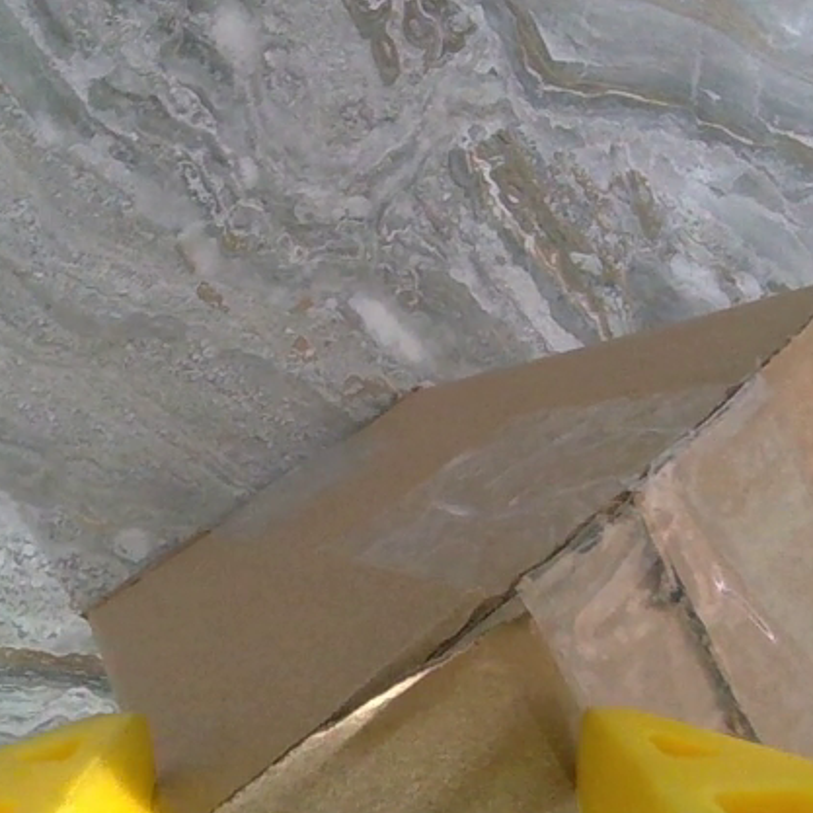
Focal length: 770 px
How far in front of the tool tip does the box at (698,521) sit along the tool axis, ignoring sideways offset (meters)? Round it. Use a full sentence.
Only counting the approach direction, the box at (698,521) is forward of the fingertip plane by 0.02 meters.
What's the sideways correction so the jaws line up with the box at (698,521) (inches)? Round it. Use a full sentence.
Centering the tool tip on the box at (698,521) calls for a sideways translation of 2 inches right.
